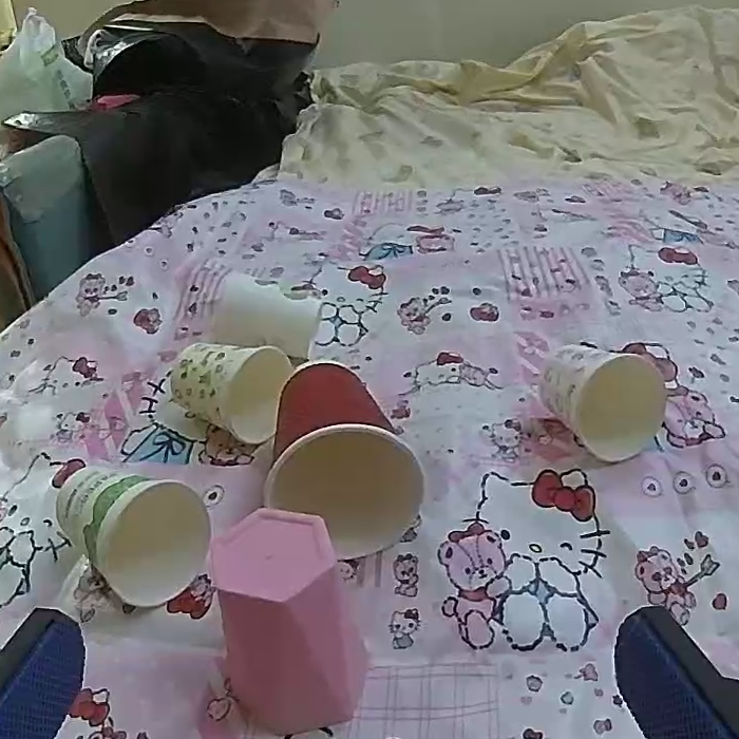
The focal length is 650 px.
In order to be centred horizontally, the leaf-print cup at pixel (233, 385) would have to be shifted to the right.
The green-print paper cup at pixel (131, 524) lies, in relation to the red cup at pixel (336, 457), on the left side of it in the image.
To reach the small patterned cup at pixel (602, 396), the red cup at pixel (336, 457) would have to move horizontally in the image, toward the right.
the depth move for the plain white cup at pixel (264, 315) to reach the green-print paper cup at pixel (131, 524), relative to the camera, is closer
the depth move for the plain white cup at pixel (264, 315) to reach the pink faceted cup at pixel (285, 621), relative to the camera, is closer
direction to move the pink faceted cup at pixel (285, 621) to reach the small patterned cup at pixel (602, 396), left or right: right
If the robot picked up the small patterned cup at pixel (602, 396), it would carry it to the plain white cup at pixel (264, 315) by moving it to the left in the frame.
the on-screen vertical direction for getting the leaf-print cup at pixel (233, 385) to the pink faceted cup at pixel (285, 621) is down
